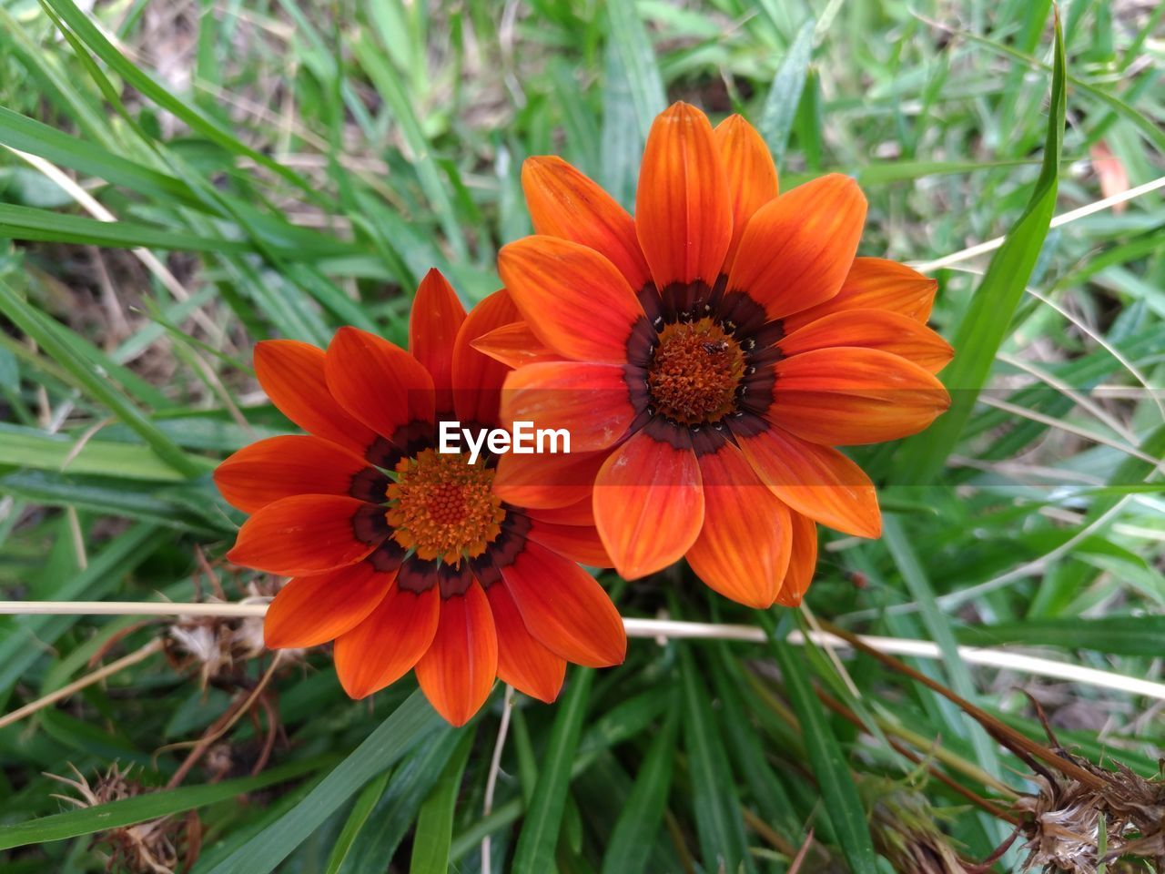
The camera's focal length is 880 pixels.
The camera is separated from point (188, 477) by 163 mm.
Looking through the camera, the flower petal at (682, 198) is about 125 mm away.
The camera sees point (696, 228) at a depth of 129 mm.
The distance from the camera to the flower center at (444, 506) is 145 mm.
